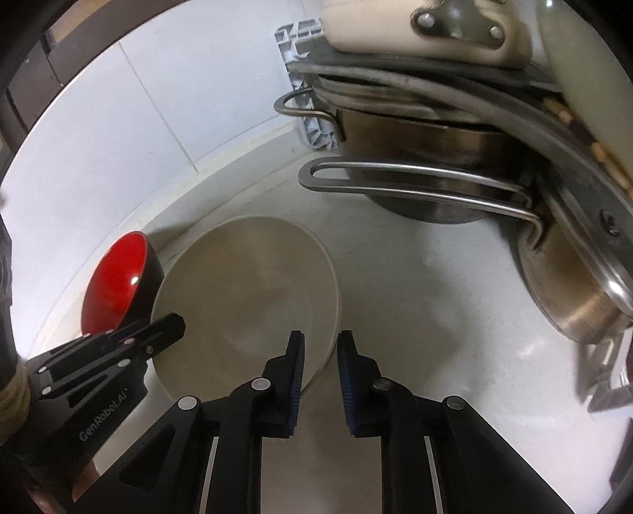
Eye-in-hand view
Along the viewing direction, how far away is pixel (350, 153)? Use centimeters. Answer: Roughly 16.6 cm from the viewpoint.
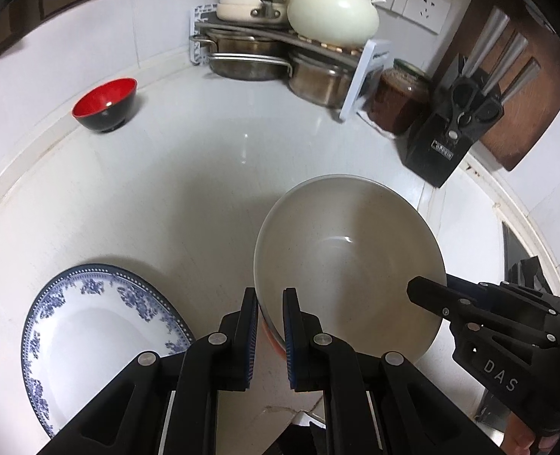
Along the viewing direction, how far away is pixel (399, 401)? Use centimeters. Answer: Roughly 4.5 cm from the viewpoint.
